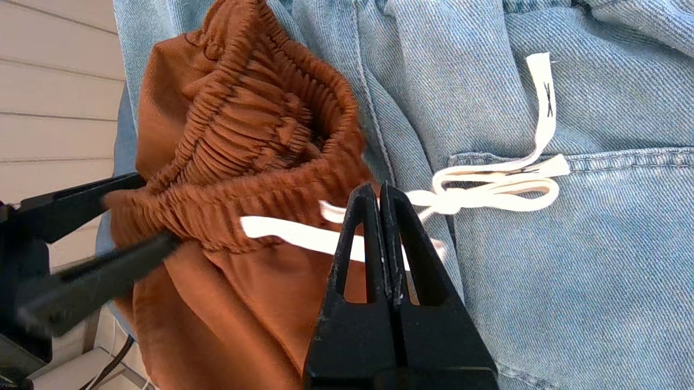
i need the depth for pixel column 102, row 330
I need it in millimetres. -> approx. 1320 mm
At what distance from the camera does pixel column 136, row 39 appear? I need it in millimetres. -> approx. 221 mm
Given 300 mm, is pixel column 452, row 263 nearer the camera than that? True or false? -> true
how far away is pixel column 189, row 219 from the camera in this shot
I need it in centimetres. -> approx. 14.1 cm
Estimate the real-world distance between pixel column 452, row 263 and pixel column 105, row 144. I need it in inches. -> approx. 41.1 in
